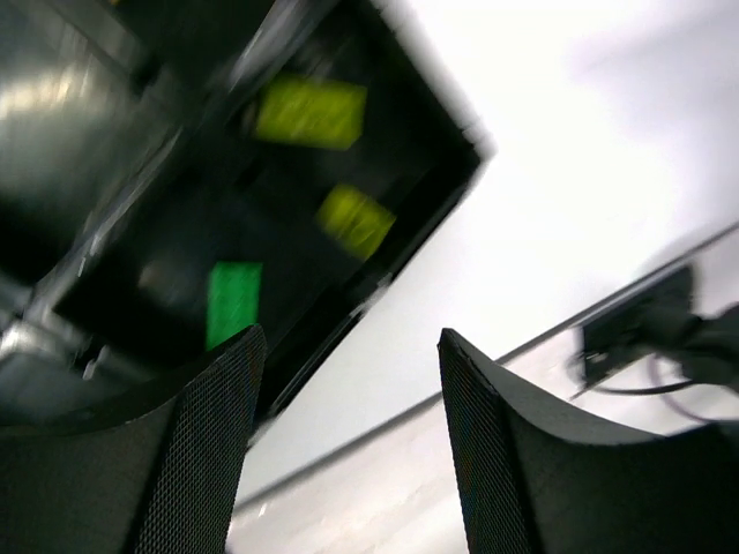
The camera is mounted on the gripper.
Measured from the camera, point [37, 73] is 9.7 in away.
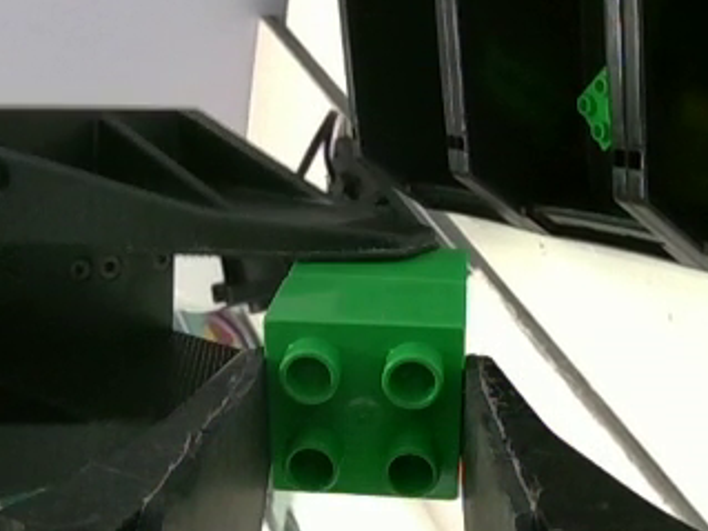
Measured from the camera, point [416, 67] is 21.3 in away.
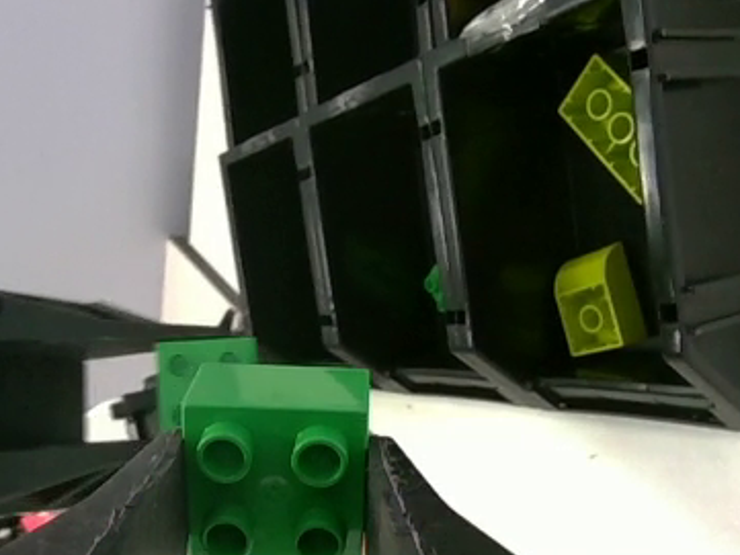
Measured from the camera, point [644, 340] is 15.5 in away.
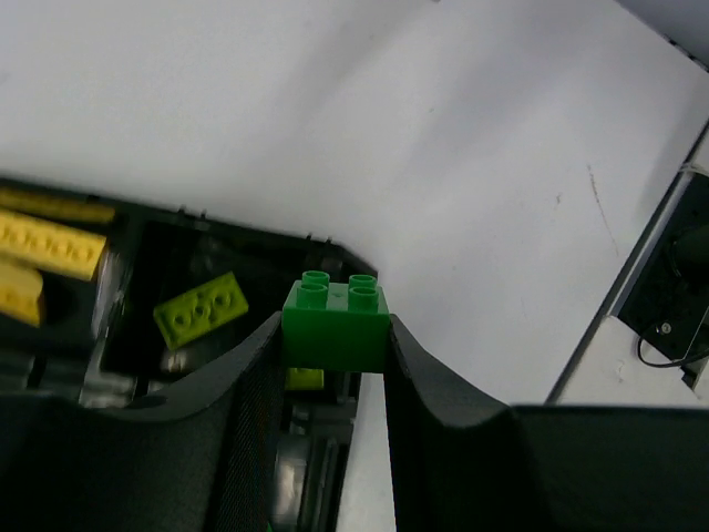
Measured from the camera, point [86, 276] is 13.1 in away.
